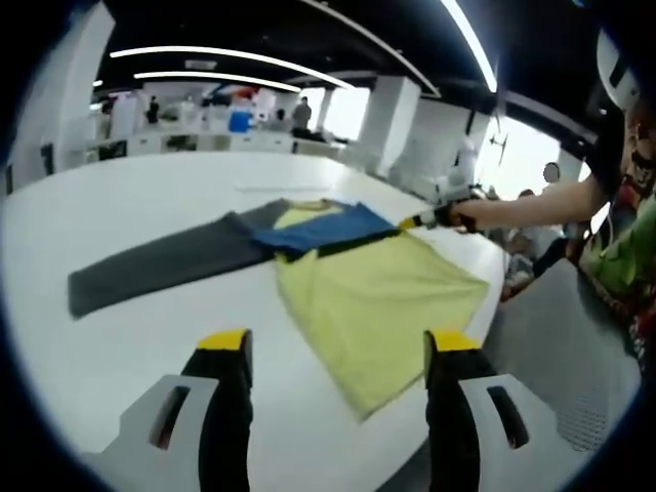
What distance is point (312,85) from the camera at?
Approximately 204 inches.
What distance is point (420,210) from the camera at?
Approximately 31 inches.
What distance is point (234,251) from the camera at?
Approximately 11 inches.
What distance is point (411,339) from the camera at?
Approximately 9 inches.
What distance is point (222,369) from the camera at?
Approximately 3 inches.
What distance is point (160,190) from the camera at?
Approximately 16 inches.
